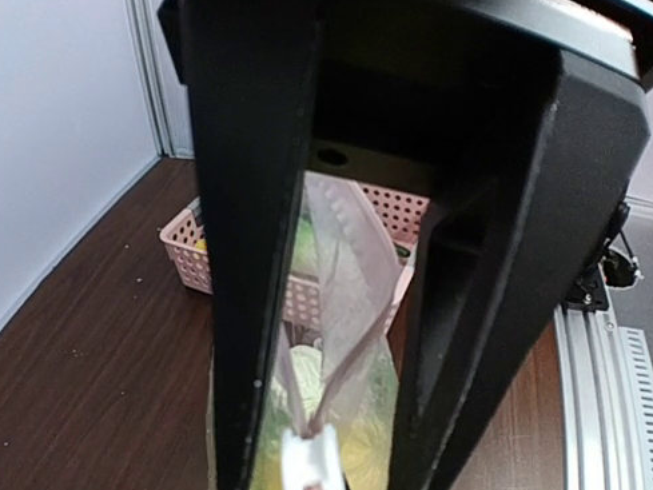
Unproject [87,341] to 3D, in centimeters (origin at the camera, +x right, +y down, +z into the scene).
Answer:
(-29.4, 11.7, 49.1)

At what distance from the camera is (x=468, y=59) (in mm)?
63

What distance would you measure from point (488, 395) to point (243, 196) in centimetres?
4.5

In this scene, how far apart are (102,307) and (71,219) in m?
0.219

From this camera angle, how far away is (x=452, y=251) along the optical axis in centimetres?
10.0

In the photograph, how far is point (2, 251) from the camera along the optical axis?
524mm

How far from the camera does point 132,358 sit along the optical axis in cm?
47.2

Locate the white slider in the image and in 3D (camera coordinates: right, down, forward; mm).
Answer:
(314, 473), at (-2, 37, 66)

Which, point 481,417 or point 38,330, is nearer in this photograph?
point 481,417

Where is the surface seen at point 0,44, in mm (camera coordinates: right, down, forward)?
(-442, -278, 460)

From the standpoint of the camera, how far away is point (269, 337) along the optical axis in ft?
0.196

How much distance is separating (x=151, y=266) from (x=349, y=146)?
0.558m

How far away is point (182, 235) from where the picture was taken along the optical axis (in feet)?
1.775

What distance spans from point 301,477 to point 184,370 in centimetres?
43.6

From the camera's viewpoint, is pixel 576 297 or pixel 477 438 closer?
pixel 477 438

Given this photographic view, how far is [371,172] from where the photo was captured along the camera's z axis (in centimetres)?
11.0

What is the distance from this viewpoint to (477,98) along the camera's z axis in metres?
0.072

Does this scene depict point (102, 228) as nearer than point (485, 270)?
No
